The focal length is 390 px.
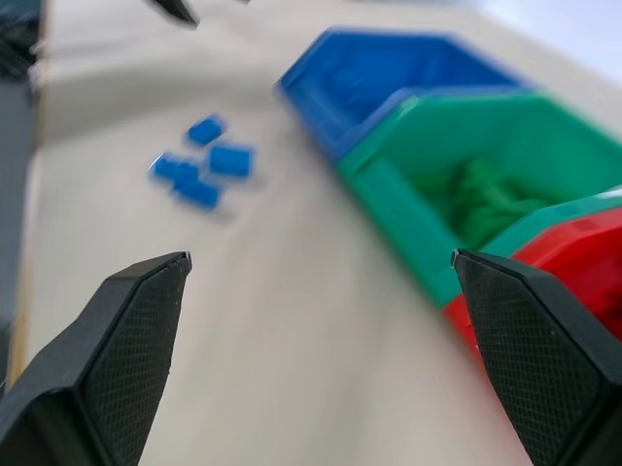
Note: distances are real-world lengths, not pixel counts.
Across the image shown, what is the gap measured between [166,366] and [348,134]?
8.38 inches

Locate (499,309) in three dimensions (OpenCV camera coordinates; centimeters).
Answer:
(4.1, 1.6, 8.0)

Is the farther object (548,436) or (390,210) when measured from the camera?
(390,210)

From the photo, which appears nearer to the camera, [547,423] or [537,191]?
[547,423]

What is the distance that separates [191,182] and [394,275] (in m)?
0.146

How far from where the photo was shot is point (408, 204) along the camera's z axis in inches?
8.87

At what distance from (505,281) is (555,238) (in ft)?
0.396

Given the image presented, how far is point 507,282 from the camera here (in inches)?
3.03

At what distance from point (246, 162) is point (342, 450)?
192 millimetres

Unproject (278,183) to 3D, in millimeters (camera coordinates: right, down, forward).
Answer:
(-20, -36, 286)

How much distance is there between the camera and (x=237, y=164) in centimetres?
27.7

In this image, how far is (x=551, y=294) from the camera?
70 millimetres

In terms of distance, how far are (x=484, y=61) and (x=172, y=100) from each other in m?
0.276

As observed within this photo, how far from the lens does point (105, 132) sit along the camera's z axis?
29.2cm

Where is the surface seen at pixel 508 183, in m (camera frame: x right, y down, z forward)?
(0.161, -0.037, 0.303)

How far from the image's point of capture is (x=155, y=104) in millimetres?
334

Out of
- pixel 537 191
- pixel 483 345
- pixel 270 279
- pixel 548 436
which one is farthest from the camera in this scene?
pixel 537 191

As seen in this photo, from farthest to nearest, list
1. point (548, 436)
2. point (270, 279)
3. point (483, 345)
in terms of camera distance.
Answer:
point (270, 279) > point (483, 345) > point (548, 436)

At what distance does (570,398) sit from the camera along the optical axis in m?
0.060

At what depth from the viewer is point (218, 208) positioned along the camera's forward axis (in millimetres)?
257

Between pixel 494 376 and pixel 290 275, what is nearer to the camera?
pixel 494 376

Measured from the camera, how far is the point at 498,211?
0.249 meters

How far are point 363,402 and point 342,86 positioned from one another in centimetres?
25.8
